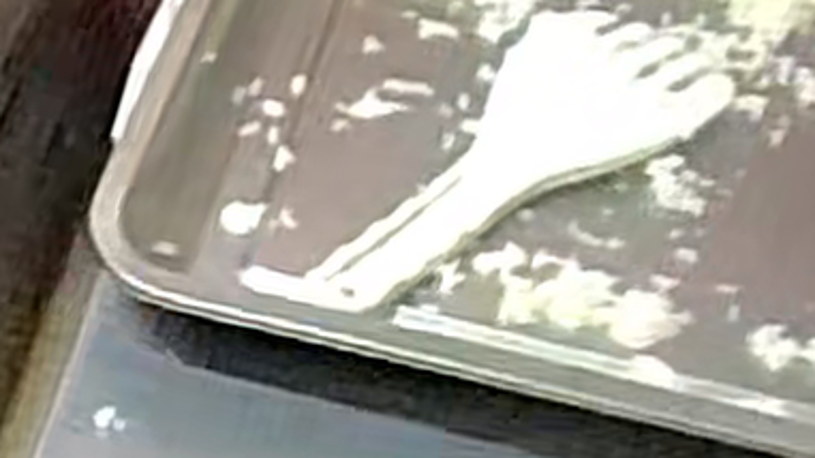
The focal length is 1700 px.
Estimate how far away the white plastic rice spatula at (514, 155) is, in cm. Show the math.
Edge pixels: (244, 284), (702, 38)
Actual size: about 22.0 cm
Apparent size = sqrt((702 - 244)^2 + (284 - 38)^2) = 520 px
Distance = focal length * actual size / apparent size = 1700 * 22.0 / 520 = 71.9 cm
